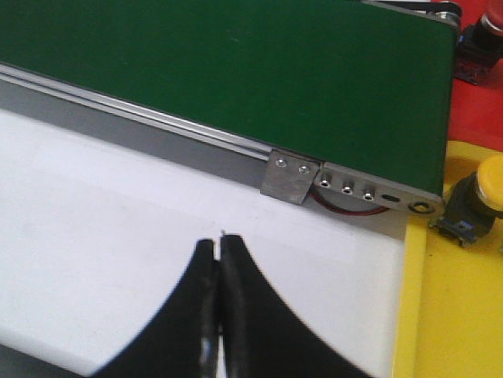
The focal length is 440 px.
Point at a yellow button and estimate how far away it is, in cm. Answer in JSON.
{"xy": [492, 170], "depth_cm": 27.9}
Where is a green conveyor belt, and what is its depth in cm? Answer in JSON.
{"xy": [320, 75], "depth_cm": 32.0}
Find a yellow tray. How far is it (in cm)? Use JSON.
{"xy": [451, 326], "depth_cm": 30.7}
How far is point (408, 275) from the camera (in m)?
0.298
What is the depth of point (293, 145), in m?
0.292
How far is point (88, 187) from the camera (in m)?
0.350
